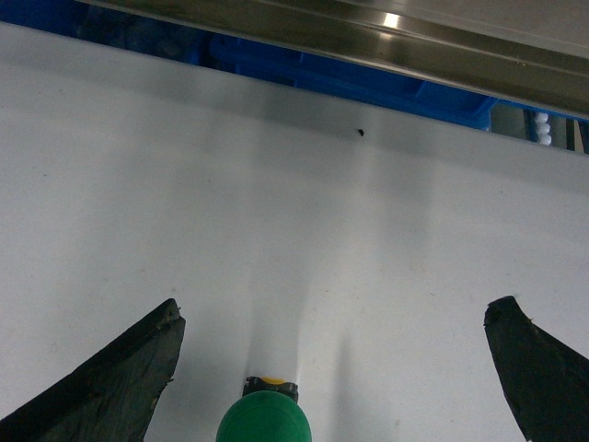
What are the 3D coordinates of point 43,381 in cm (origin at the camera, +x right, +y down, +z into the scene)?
(-14.7, 8.9, 20.8)

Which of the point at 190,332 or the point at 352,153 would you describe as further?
the point at 352,153

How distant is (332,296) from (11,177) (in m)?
0.225

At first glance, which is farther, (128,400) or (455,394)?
(455,394)

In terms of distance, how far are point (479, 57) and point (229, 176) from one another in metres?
0.163

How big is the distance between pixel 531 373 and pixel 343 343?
0.151 m

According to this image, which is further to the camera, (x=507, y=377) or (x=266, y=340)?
(x=266, y=340)

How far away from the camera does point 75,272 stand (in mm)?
228

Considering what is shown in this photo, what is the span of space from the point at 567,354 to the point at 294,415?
0.103m

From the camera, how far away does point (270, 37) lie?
0.627 feet

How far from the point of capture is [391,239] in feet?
0.823

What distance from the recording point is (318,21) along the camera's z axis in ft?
0.623

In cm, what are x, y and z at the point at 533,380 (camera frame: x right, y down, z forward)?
(5.1, 3.5, 8.3)

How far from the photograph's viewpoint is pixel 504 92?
19.4 centimetres

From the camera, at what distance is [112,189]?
24.6 cm

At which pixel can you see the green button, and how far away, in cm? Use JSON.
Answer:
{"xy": [263, 417], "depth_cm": 14.5}

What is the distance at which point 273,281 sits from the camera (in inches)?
9.27

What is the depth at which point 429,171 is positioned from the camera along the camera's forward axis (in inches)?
10.58
